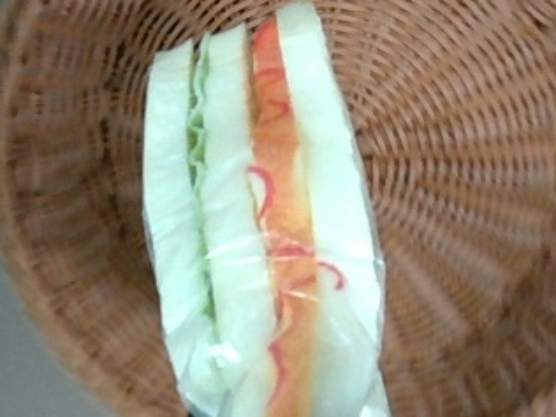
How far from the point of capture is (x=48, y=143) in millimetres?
313

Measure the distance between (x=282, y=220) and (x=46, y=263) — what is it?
19.4cm

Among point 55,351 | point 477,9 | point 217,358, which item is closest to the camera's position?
point 217,358

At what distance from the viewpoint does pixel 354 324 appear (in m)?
0.144

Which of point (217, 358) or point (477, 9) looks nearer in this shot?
point (217, 358)

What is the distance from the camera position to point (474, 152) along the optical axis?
29.8cm

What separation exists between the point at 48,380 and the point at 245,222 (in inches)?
10.83

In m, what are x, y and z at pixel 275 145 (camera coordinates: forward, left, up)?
(0.166, 0.000, 0.015)

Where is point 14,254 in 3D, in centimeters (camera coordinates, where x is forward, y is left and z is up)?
(30.9, 11.5, -2.0)

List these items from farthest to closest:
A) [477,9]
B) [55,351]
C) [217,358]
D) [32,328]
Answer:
[32,328] > [55,351] > [477,9] > [217,358]

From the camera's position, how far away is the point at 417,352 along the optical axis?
0.325 meters

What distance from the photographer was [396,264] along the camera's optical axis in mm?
320

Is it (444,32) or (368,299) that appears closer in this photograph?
(368,299)

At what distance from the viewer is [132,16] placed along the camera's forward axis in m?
0.315

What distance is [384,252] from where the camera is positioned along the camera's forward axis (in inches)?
12.60

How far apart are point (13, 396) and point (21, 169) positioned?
15.2cm

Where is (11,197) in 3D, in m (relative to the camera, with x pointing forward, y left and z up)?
(0.305, 0.115, 0.005)

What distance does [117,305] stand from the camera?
1.089 ft

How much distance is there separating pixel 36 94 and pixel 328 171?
0.188 meters

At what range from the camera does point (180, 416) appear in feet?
0.446

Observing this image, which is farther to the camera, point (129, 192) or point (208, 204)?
point (129, 192)

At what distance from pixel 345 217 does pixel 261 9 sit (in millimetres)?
173

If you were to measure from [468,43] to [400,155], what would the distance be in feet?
0.190
